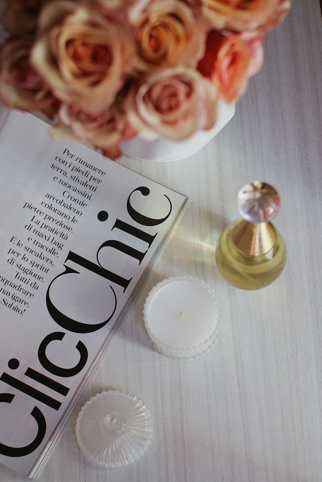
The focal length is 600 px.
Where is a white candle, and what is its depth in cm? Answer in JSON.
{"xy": [182, 317], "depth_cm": 61.7}
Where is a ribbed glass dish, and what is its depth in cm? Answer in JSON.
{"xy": [114, 428], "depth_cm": 59.5}
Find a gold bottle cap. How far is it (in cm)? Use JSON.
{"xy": [256, 218], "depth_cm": 54.3}
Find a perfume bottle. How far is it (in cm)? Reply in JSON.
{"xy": [253, 240], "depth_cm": 57.3}
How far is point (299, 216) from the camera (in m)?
0.664
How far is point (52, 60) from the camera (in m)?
0.424
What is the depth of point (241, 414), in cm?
61.5
